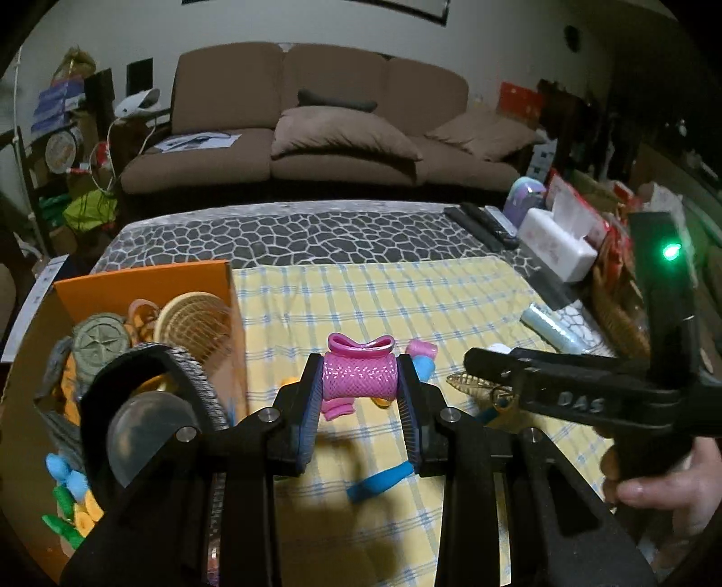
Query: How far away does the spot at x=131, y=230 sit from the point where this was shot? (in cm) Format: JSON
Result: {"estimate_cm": 39}
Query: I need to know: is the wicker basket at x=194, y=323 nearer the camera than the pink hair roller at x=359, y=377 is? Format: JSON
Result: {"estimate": false}
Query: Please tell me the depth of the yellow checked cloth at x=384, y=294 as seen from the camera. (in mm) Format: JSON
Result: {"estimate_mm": 360}
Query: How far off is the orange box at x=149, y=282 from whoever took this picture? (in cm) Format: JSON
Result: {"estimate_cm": 21}
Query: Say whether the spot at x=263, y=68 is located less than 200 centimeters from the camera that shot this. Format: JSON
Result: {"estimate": true}
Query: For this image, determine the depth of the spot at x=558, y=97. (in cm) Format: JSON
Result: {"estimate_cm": 144}
